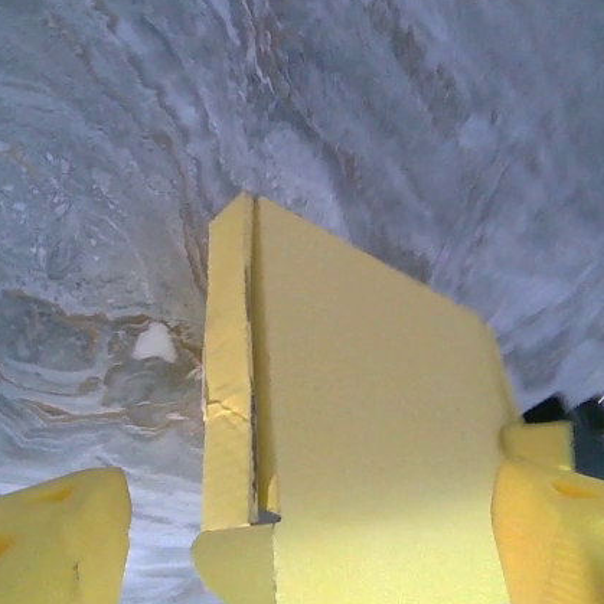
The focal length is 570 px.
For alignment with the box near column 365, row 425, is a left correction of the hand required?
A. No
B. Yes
A
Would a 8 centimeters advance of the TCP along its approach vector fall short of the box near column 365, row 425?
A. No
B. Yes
B
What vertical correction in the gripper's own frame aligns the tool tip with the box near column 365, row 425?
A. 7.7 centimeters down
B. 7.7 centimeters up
A
